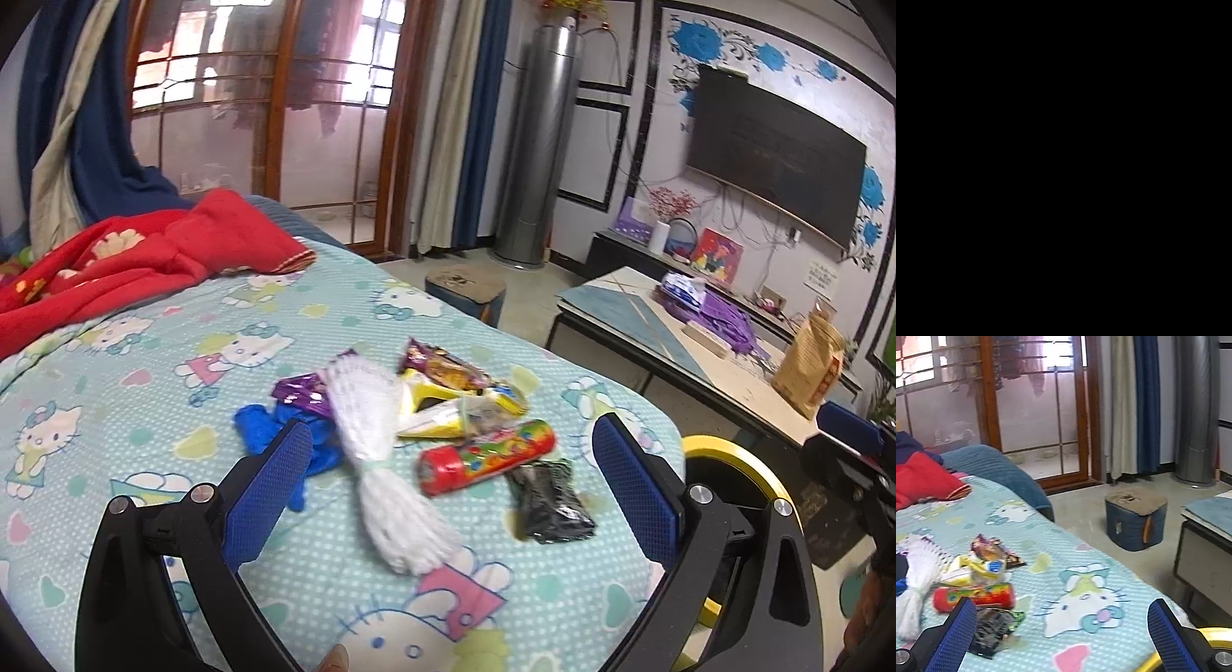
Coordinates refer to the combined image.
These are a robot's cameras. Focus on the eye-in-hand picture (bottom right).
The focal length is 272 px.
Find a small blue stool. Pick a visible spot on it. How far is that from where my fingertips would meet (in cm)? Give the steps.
Where the fingertips would meet: pixel (1064, 607), depth ≈ 12.9 cm
Small blue stool: pixel (1134, 517), depth ≈ 127.2 cm
Ahead = object depth - fingertip depth = 127.2 - 12.9 = 114.3 cm
Right of the fingertips ≈ 35.0 cm
Down from the fingertips ≈ -11.3 cm
Straight-line distance = √(ahead² + right² + down²) = √(114.3² + 35.0² + (-11.3)²) = 120.1 cm
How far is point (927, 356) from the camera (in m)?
1.39
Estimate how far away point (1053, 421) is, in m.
2.04
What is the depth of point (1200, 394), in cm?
178.4
